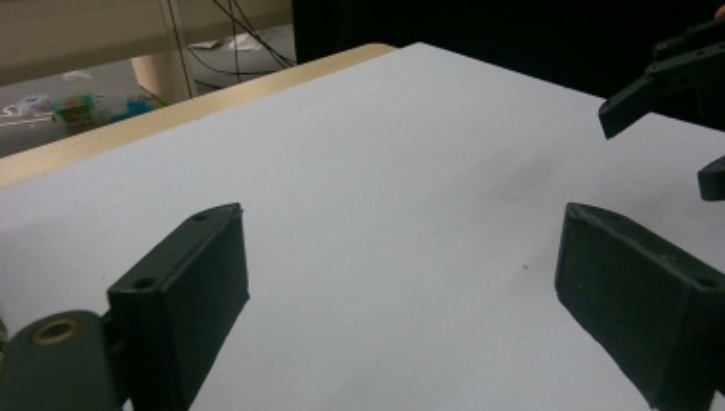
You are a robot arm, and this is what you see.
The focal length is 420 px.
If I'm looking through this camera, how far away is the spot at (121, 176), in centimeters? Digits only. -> 37.0
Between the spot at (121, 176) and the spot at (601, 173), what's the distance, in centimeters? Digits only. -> 44.3
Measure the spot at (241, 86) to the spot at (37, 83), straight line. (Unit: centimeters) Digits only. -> 190.9
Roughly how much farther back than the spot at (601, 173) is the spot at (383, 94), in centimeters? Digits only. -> 11.6
